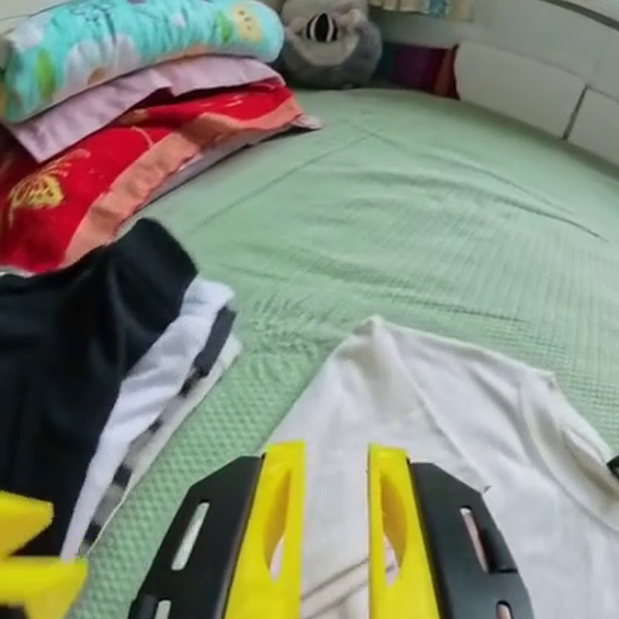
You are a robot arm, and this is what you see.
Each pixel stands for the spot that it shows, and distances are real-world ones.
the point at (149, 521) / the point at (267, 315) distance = 215 millimeters
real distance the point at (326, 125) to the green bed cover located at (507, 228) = 526 millimeters
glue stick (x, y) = not in the image
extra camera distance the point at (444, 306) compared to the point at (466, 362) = 61 millimeters
